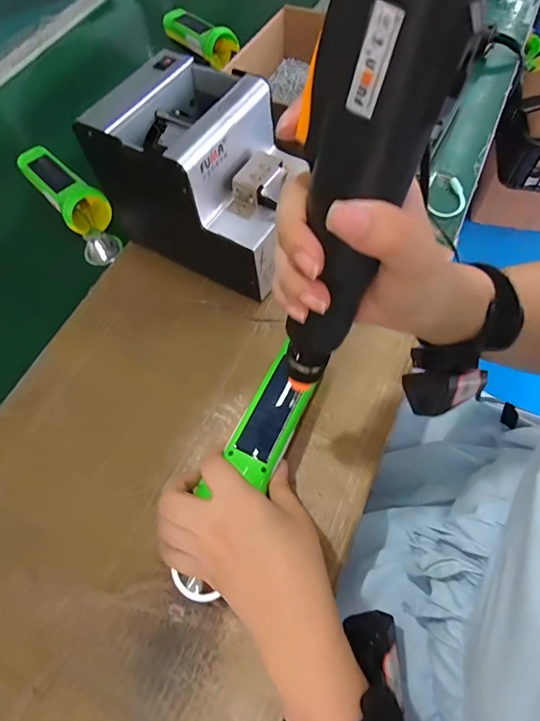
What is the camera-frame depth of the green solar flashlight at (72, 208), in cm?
50.7
